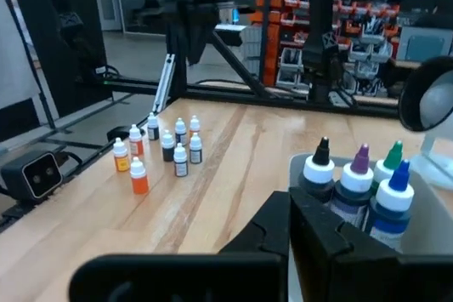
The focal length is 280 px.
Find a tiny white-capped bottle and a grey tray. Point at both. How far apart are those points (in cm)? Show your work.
Tiny white-capped bottle: pixel (196, 156), depth ≈ 42.2 cm
Grey tray: pixel (434, 236), depth ≈ 24.4 cm
Difference across the image ≈ 26.4 cm
Depth difference = 42.2 − 24.4 = 17.8 cm
Straight-line distance = √(difference across the image² + depth difference²) = √(26.4² + 17.8²) = 31.8 cm
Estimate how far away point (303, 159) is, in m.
0.31
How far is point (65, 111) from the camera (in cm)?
256.2
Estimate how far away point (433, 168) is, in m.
0.44
